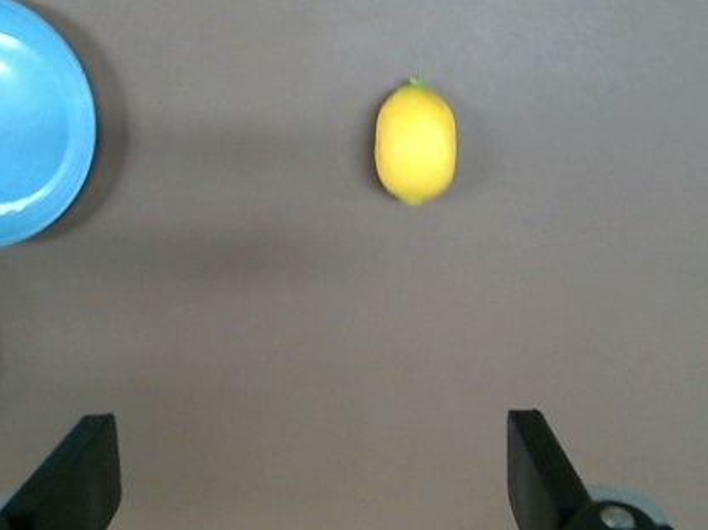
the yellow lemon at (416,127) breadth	5.7 centimeters
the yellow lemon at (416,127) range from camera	46.9 centimeters
